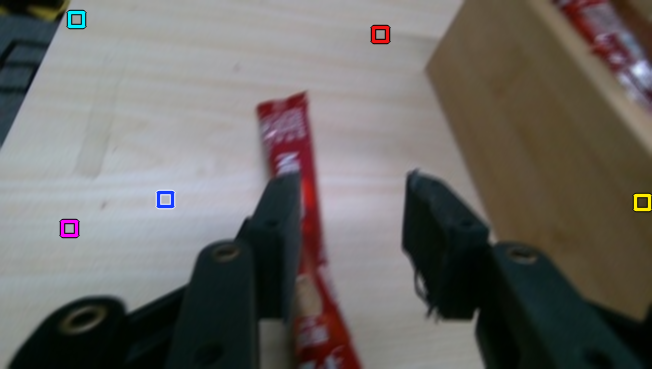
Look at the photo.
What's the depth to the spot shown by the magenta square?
4.8 inches
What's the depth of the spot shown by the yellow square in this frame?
4.2 inches
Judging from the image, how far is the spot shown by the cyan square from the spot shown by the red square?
7.3 inches
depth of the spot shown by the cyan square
7.0 inches
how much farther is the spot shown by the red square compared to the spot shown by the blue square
4.1 inches
